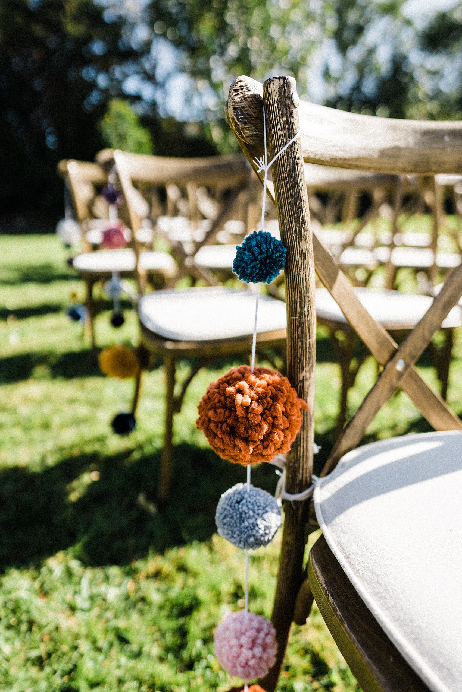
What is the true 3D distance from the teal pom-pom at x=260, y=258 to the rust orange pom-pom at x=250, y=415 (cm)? Going straight from the teal pom-pom at x=260, y=258 to the rust orange pom-pom at x=250, y=415 covers 14.0 centimetres.
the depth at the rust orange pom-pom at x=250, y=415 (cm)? The distance between the lens and the rust orange pom-pom at x=250, y=415 is 43.0 centimetres.
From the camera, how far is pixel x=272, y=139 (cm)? The distance from the camera to pixel x=272, y=139 is 42.1 centimetres.
